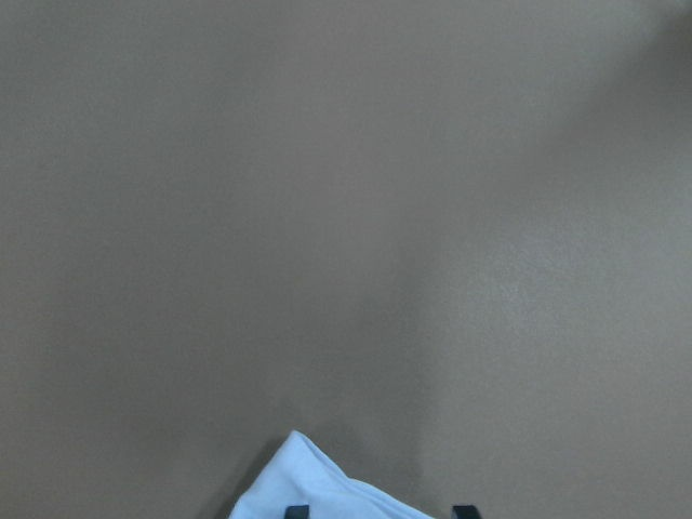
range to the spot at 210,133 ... 20.8 centimetres
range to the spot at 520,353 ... 20.5 centimetres
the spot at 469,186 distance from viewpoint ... 22.1 centimetres
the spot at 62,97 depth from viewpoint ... 20.2 centimetres
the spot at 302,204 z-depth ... 20.6 centimetres
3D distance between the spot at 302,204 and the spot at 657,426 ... 17.2 centimetres
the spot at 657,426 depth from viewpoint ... 20.6 centimetres
